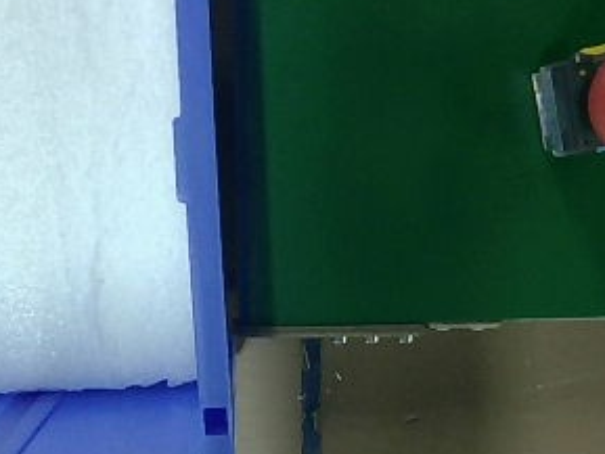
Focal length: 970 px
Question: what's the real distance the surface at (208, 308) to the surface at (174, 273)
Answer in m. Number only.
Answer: 0.104

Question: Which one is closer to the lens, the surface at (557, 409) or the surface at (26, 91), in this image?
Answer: surface at (26, 91)

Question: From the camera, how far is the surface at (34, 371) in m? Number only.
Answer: 0.427

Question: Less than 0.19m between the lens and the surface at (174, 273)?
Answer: no

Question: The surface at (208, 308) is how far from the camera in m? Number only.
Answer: 0.324

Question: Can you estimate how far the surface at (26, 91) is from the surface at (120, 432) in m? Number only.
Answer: 0.151

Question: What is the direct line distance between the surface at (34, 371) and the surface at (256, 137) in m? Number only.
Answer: 0.148

